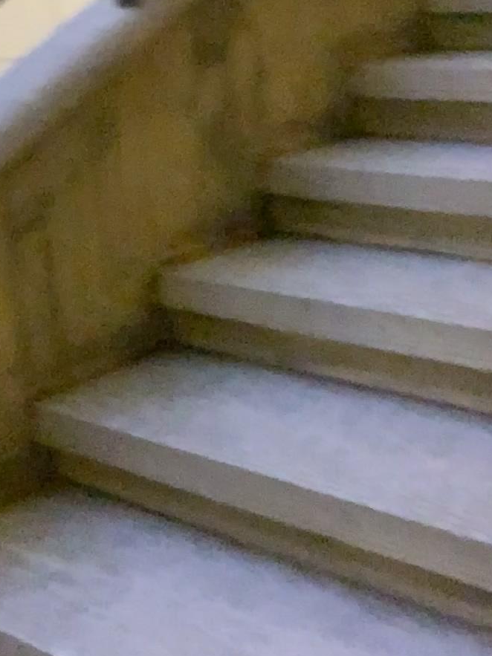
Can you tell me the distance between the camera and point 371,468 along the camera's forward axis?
166 cm

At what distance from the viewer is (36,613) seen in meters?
1.61

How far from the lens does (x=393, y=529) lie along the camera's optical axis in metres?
1.55

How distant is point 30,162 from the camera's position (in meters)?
1.94

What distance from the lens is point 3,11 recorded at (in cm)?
213

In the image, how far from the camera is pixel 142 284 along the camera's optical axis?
2188 mm

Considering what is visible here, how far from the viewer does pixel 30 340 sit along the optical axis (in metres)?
2.01

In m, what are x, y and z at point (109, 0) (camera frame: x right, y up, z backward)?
(-0.25, 0.60, -2.15)

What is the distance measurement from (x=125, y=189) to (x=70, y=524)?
0.62 m

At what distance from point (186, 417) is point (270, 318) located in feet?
0.84

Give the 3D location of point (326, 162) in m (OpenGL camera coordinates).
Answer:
(0.15, 0.32, -2.27)

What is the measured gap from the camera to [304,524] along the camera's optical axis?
166 cm

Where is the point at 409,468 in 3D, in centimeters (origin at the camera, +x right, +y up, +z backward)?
(22, -19, -165)

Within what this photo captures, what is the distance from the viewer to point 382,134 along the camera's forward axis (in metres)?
2.55
